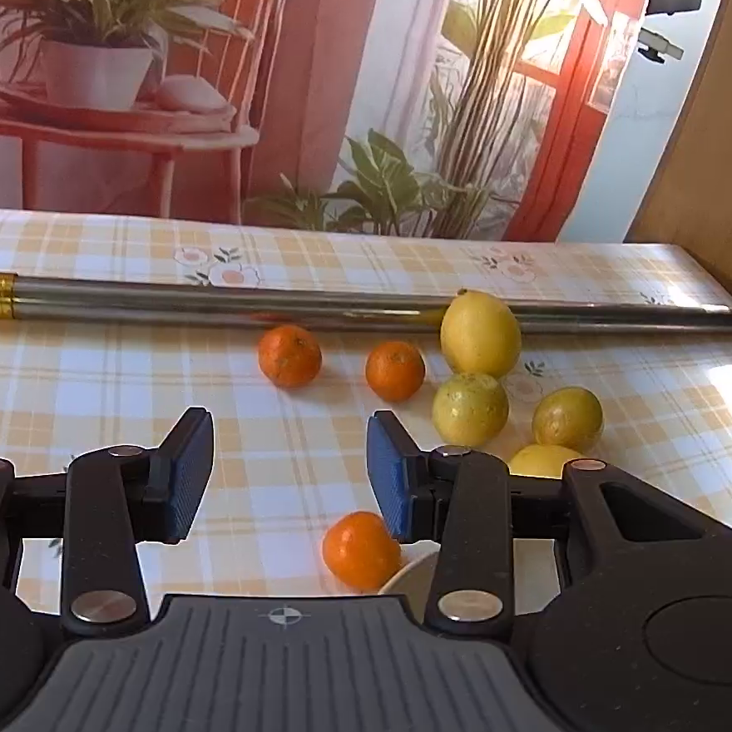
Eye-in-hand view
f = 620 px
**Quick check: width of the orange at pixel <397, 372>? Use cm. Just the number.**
3.7

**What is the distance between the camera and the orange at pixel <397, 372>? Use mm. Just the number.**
371

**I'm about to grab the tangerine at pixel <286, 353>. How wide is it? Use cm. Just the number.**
3.8

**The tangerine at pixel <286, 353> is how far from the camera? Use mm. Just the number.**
364

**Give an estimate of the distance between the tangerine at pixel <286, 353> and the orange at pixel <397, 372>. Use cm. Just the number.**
6.9

